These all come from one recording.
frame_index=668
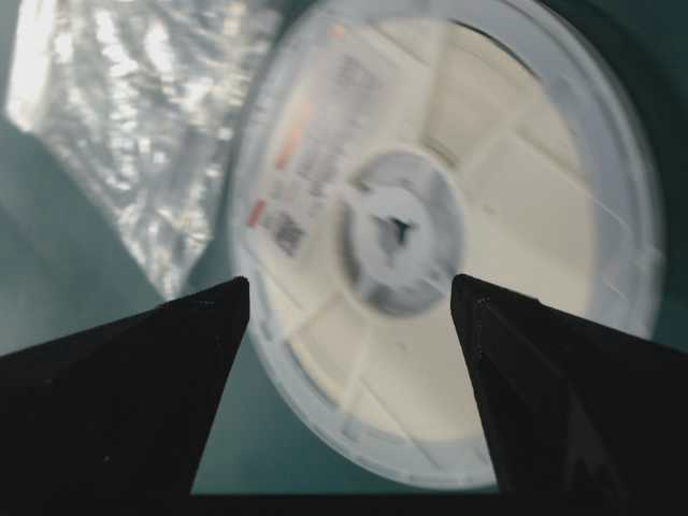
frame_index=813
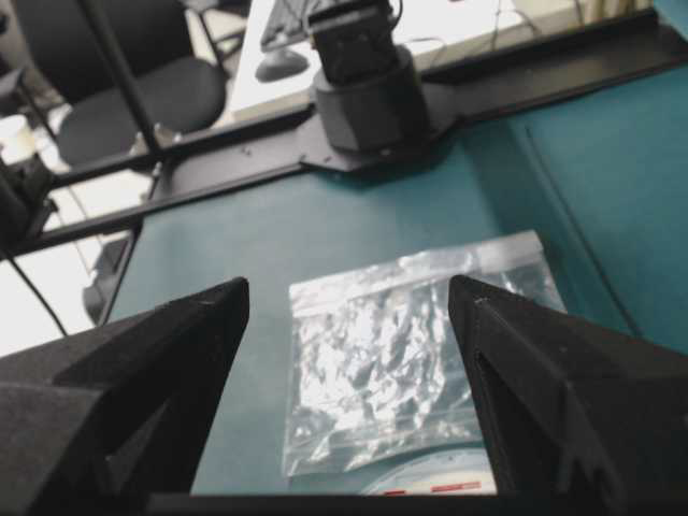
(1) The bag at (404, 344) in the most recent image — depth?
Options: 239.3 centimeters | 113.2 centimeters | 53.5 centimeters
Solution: 53.5 centimeters
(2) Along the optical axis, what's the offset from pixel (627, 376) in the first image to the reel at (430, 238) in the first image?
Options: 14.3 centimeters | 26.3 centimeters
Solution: 14.3 centimeters
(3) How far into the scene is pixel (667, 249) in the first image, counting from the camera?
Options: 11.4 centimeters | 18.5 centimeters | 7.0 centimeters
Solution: 18.5 centimeters
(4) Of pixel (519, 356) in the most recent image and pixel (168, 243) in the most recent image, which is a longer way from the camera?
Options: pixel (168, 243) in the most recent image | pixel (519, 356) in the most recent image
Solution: pixel (168, 243) in the most recent image
